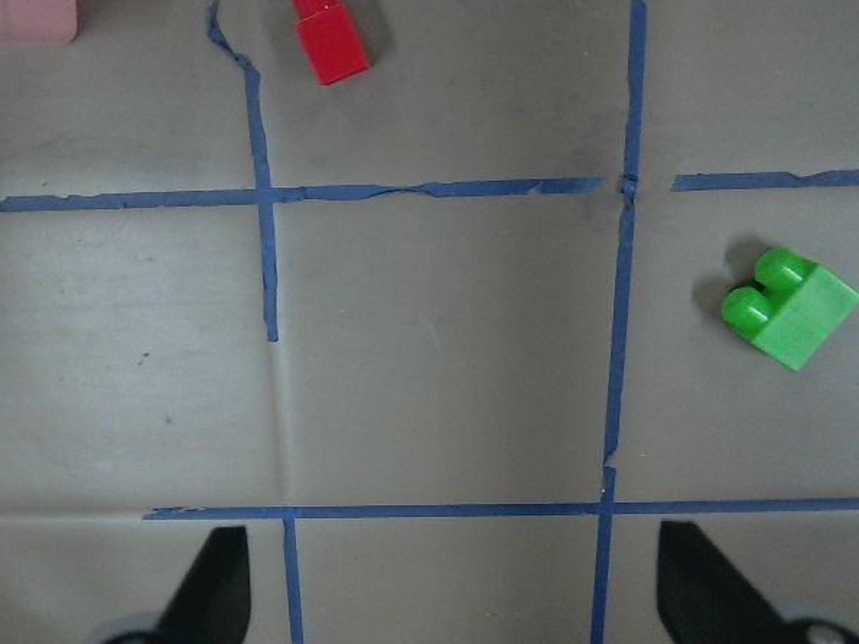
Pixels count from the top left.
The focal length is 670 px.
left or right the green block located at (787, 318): Right.
